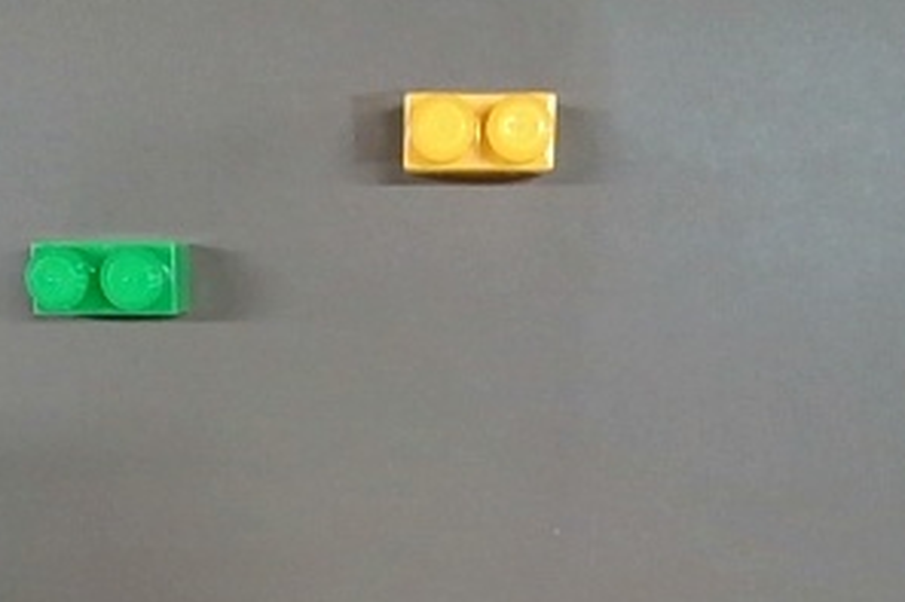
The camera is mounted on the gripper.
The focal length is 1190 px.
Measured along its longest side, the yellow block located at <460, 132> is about 6.2 cm.
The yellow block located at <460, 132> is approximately 3.4 cm in width.
